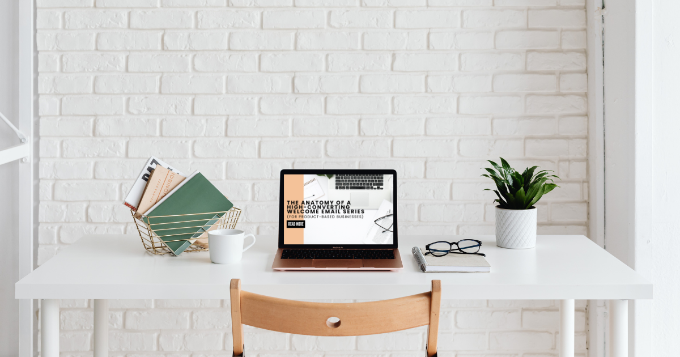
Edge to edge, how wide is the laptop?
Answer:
That'd be about 0.30 m.
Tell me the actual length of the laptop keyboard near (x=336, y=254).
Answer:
Maybe 0.28 m.
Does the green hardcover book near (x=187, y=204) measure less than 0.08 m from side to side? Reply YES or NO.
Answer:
NO
